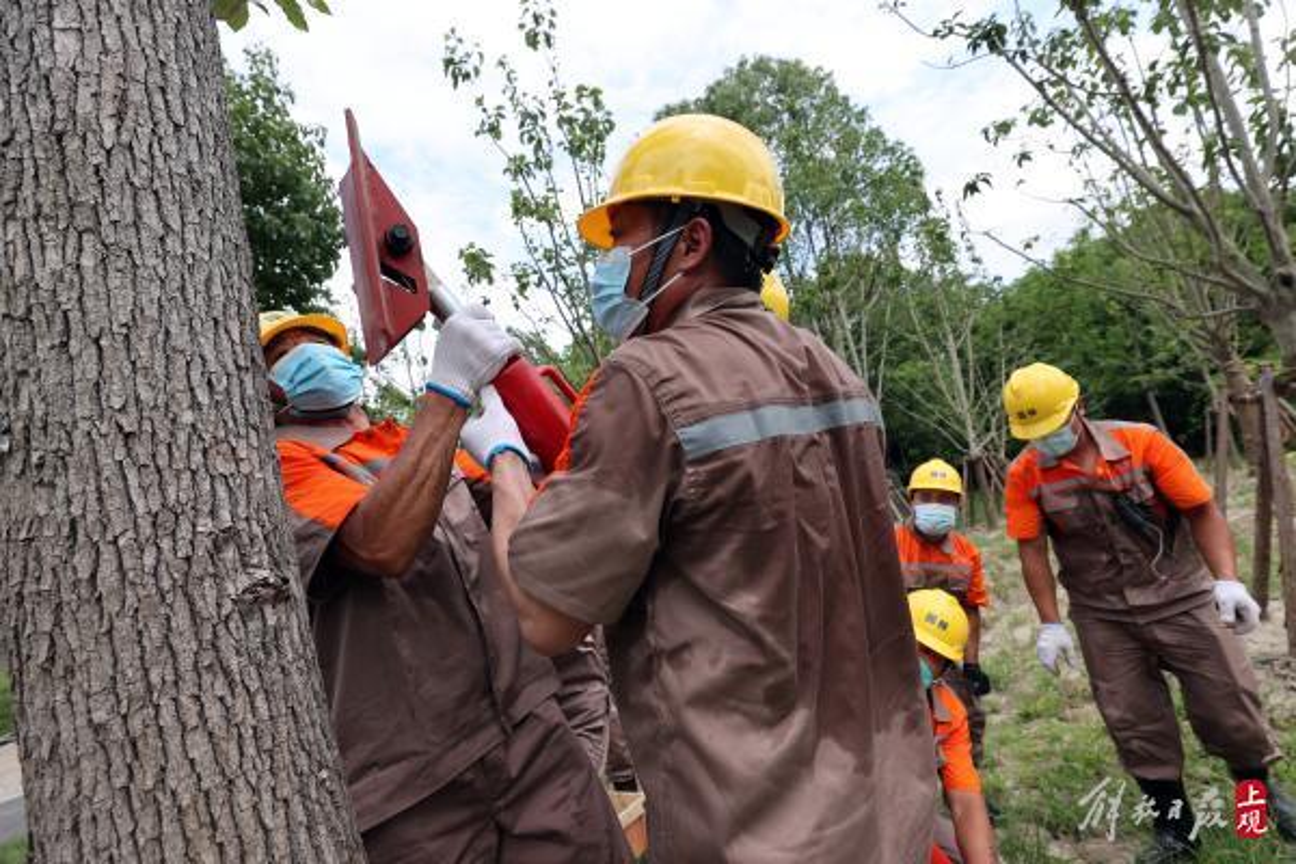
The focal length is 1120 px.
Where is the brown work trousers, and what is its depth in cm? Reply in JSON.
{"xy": [1150, 692], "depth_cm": 316.0}
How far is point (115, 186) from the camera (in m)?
1.328
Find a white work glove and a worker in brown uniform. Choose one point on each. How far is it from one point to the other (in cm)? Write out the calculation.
White work glove: at (469, 355), depth ≈ 167.3 cm
Worker in brown uniform: at (729, 536), depth ≈ 132.7 cm
Offset across the image ≈ 43.3 cm
Depth offset = 167.3 - 132.7 = 34.6 cm
Total distance = sqrt(offset across the image^2 + depth offset^2) = sqrt(43.3^2 + 34.6^2) = 55.4 cm
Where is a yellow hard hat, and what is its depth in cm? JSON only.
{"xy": [692, 171], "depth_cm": 154.7}
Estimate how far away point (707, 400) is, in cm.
132.8
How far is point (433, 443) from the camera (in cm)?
162.6
